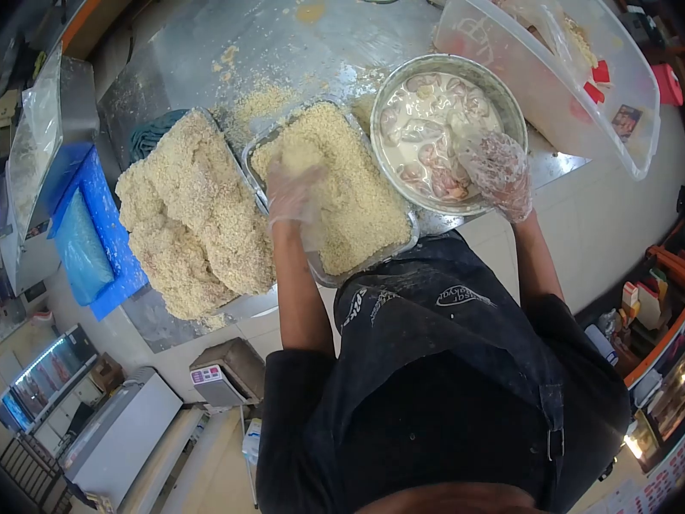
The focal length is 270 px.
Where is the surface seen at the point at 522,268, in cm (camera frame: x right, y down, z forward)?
(27.1, 1.8, 33.1)

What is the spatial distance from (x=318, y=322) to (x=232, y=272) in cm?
18.1

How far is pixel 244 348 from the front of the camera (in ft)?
5.305

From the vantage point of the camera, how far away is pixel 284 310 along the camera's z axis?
0.383 meters

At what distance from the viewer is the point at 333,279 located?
491mm

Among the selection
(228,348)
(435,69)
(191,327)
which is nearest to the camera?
(435,69)

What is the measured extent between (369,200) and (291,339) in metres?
0.255

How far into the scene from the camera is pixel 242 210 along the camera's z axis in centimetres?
41.7

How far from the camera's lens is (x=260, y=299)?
1.964 feet

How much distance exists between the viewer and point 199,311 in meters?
0.446

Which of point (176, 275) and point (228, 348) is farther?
point (228, 348)

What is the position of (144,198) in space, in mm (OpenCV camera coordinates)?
(-361, -106, 374)

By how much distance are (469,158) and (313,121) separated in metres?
0.256

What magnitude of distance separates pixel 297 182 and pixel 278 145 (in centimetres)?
12.9

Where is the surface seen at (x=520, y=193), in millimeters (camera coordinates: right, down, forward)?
(237, -84, 285)

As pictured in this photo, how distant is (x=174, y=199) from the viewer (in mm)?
358

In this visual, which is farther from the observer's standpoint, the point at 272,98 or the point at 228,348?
the point at 228,348

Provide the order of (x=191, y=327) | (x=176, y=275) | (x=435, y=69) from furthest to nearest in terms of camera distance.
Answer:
1. (x=191, y=327)
2. (x=176, y=275)
3. (x=435, y=69)

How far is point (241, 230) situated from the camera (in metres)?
0.419

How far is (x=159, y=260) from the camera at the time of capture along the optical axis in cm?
40.6

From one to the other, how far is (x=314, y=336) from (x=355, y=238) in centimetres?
19.2

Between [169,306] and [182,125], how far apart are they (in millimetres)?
339

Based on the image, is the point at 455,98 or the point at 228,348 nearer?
the point at 455,98
